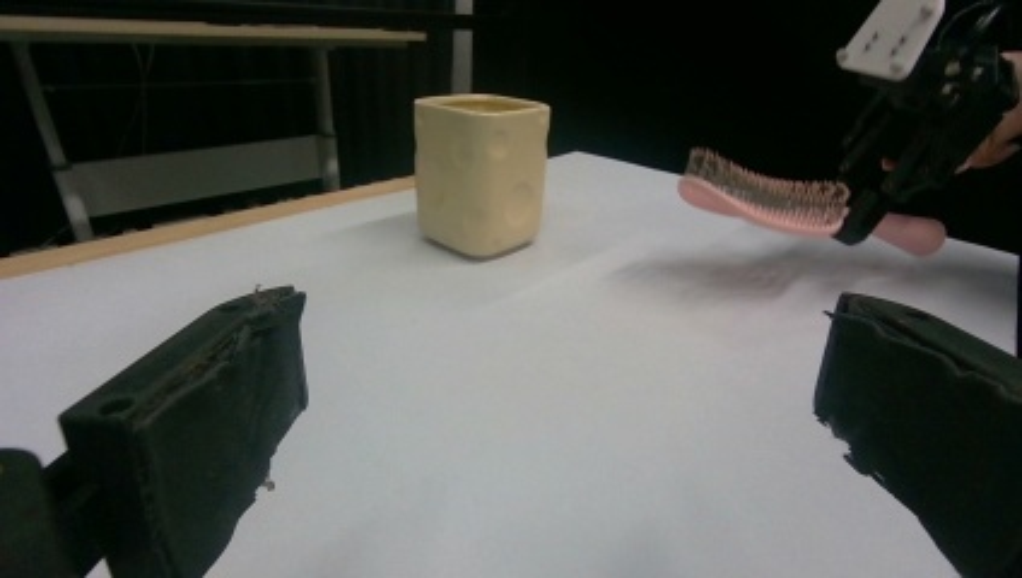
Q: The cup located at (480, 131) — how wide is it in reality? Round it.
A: About 4 in.
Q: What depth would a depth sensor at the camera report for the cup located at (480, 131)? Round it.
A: About 14 in.
